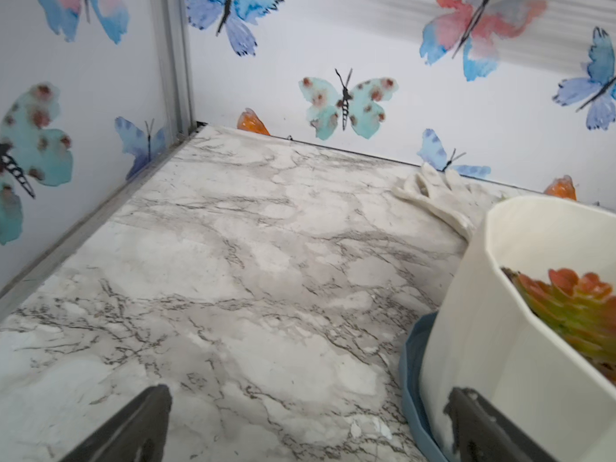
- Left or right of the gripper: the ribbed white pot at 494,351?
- right
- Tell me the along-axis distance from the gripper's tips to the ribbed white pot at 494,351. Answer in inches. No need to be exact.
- 1 in
